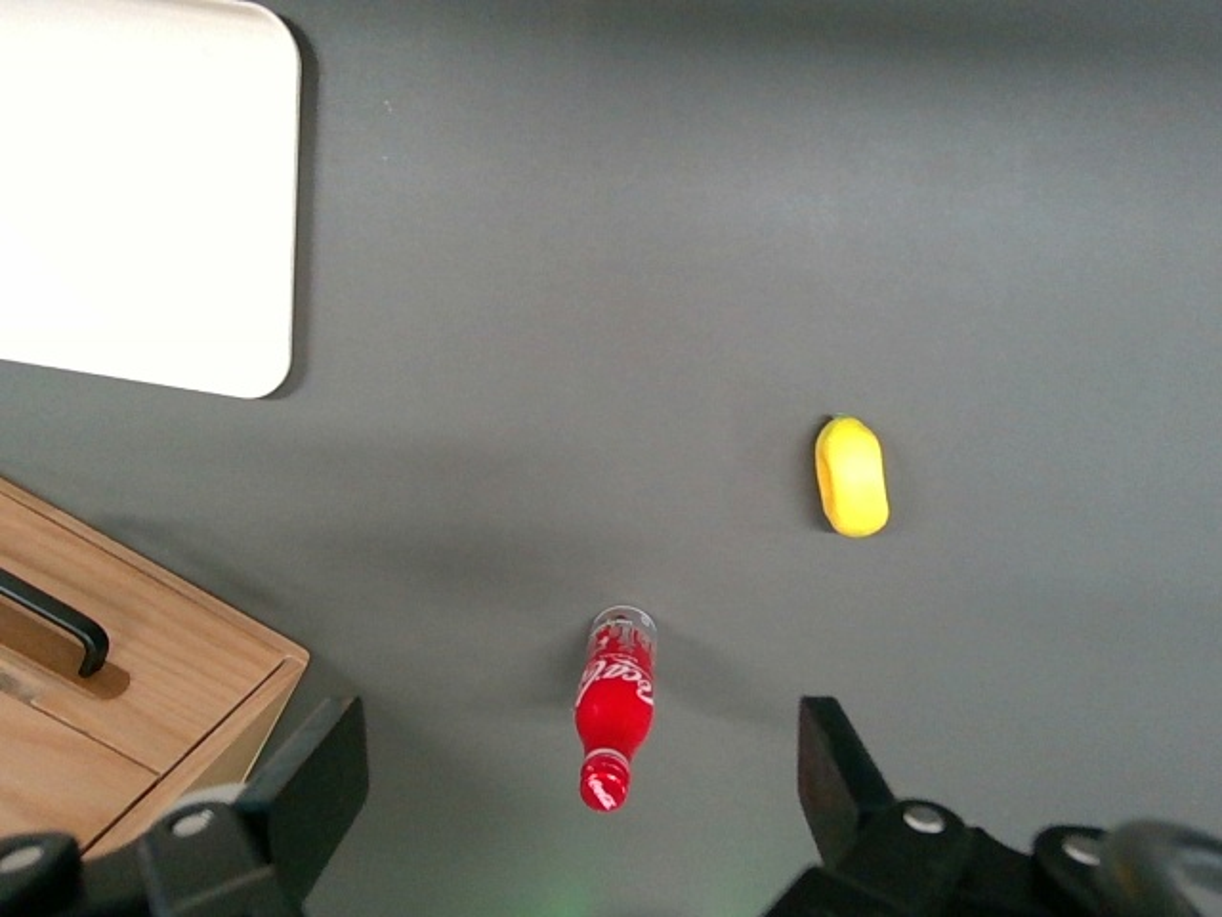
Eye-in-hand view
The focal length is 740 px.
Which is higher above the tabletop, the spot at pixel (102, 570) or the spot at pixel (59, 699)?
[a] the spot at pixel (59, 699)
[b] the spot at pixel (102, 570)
a
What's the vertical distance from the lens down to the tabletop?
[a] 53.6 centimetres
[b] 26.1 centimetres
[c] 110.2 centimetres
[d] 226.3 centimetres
a
